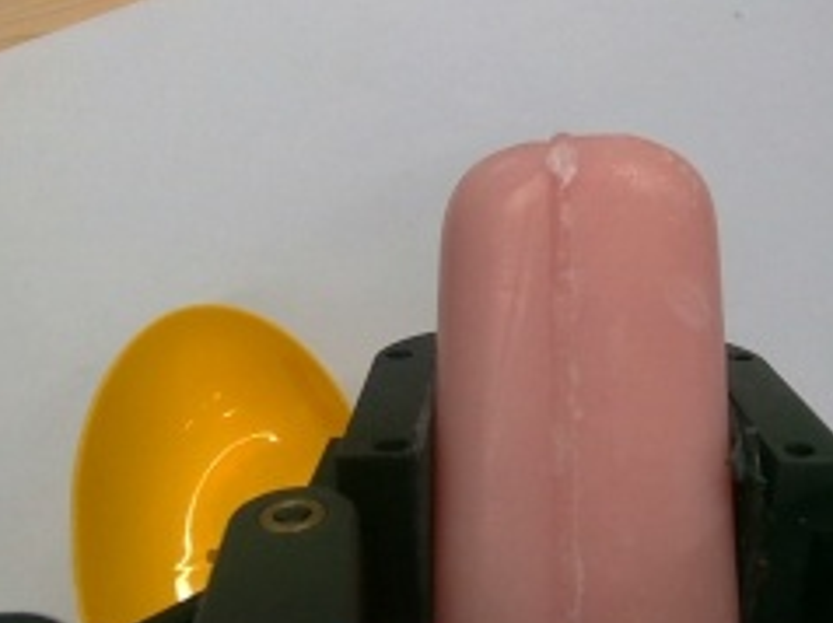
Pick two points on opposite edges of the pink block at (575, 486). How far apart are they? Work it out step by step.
Real size ≈ 3.2 cm
Edge pixels: (439, 486), (729, 486)
Apparent size = 729 - 439 = 290 px
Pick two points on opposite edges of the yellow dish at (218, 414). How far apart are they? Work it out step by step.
Real size ≈ 7.0 cm
Edge pixels: (75, 555), (293, 338)
Apparent size = √((293 - 75)² + (555 - 338)²) = 308 px
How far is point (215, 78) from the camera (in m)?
0.290
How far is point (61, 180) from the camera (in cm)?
27.1
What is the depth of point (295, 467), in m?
0.208
